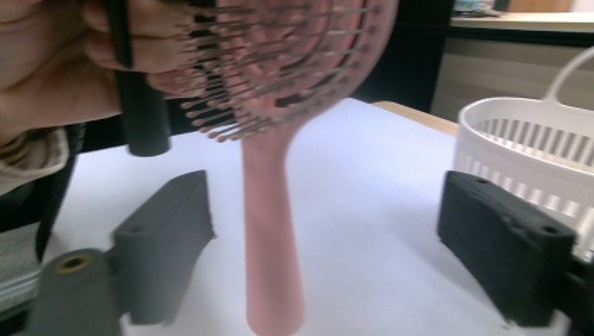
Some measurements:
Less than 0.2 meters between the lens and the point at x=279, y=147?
Yes.
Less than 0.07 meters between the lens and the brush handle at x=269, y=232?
No.
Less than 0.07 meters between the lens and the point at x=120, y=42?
No.
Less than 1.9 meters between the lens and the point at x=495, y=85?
Yes.
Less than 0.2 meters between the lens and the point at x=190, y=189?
Yes.
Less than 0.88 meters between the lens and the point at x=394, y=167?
Yes.
